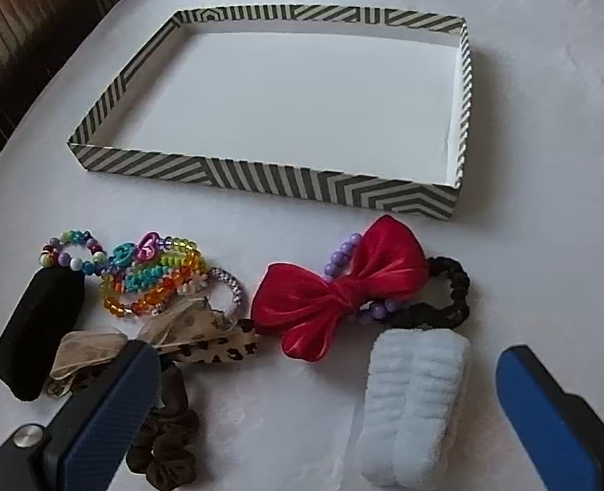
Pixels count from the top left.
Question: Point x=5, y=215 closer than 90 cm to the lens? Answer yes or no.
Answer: Yes.

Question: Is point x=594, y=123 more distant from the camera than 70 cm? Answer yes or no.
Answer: No.

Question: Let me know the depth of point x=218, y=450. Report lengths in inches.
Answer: Somewhere near 8.8 in.

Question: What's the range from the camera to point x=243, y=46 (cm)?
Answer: Looks like 43.0 cm.

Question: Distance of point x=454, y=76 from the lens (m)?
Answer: Roughly 0.363 m.

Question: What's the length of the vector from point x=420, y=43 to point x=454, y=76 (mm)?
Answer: Straight line: 62 mm.

